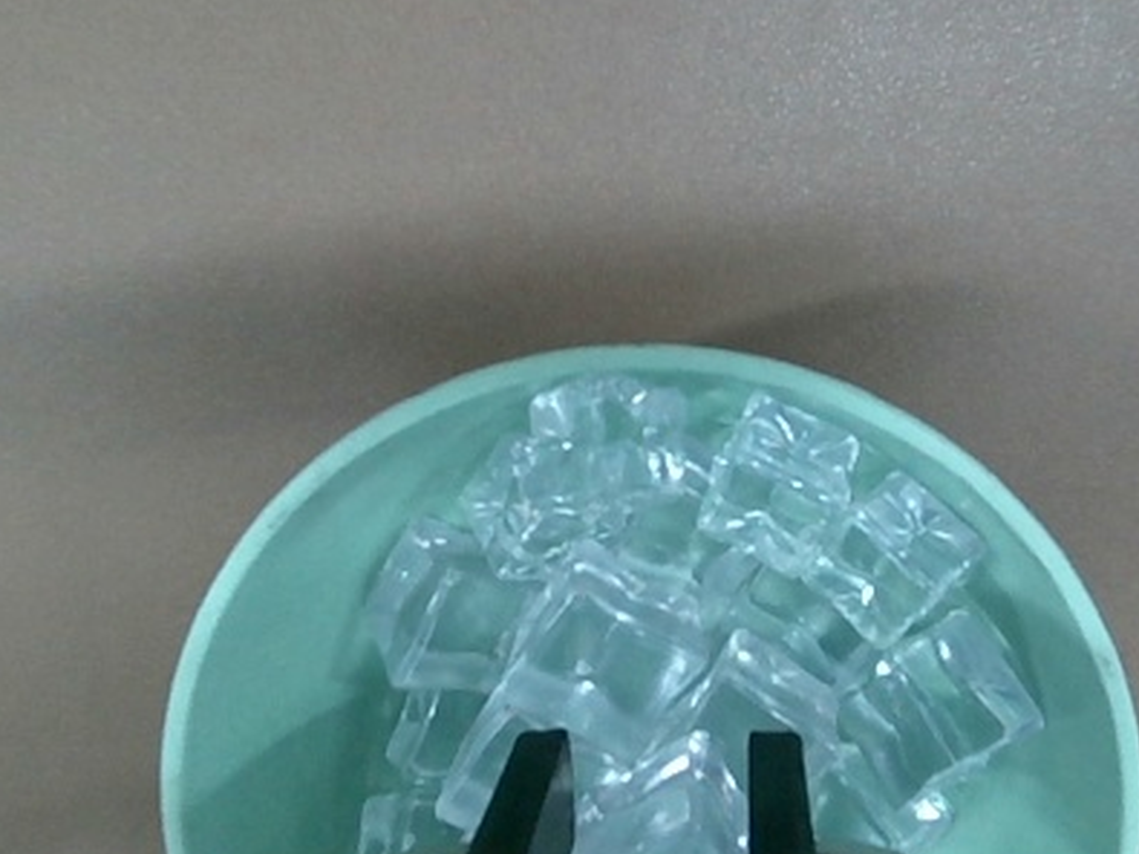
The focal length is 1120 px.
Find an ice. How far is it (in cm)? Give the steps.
Location: (901, 549)
Edge pixels: (847, 513), (935, 601)
Size in pixels = √((935 − 847)² + (601 − 513)²) = 124 px
True size ≈ 2.0 cm
Depth = focal length × true size / size in pixels = 1120 × 2.0 / 124 = 18.1 cm
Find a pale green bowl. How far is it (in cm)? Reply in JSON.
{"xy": [278, 728], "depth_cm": 16.8}
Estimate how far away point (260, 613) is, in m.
0.157
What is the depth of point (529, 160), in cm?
18.7
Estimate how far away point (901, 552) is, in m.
0.176
